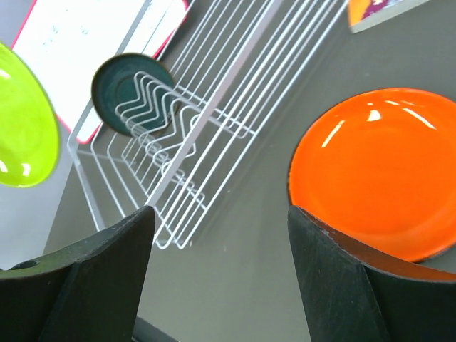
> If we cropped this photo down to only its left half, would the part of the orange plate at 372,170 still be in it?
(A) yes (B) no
B
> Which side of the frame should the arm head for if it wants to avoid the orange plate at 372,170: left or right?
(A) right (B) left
B
